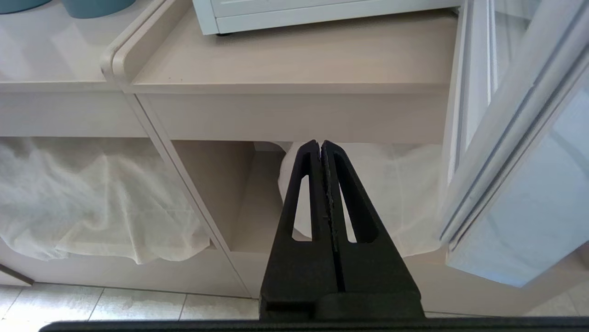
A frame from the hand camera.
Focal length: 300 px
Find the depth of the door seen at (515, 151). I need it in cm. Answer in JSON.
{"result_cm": 11.5}
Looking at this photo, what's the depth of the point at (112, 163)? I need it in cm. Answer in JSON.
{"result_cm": 68.3}
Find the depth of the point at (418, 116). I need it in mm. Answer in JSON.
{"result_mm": 364}
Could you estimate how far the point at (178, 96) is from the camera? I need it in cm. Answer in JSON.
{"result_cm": 37.3}
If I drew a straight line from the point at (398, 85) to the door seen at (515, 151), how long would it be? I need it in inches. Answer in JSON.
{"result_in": 9.1}
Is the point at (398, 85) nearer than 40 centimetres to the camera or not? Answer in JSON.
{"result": true}
